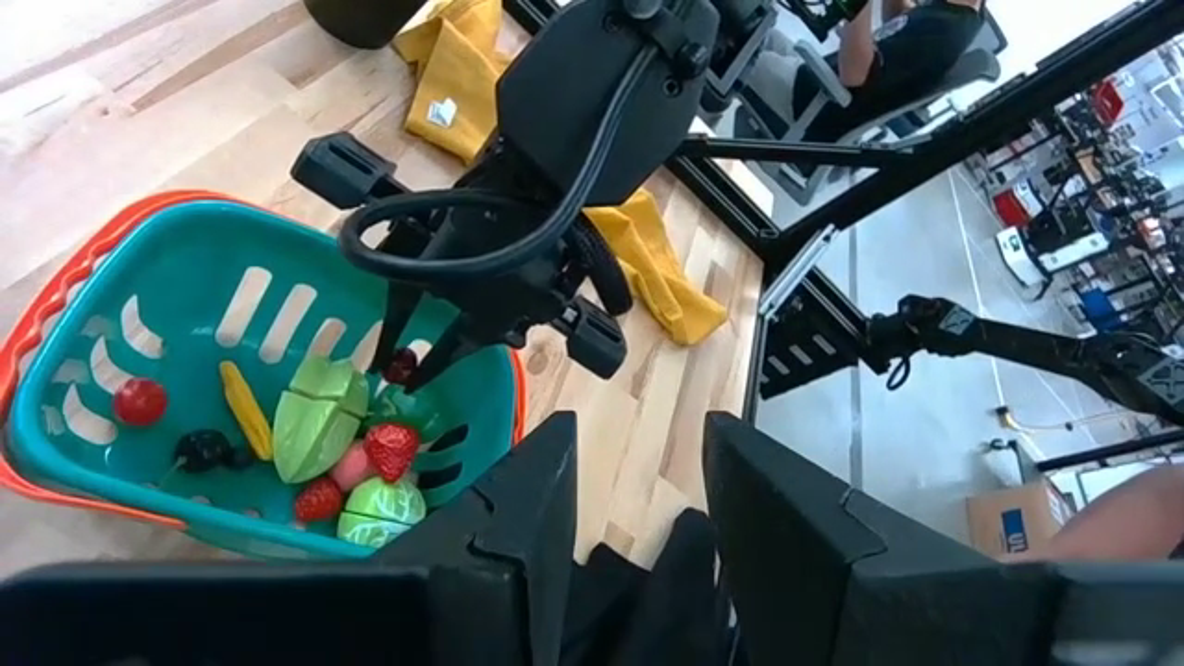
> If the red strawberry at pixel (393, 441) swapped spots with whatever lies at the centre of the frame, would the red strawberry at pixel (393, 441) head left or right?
right
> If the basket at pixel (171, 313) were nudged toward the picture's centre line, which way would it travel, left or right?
right
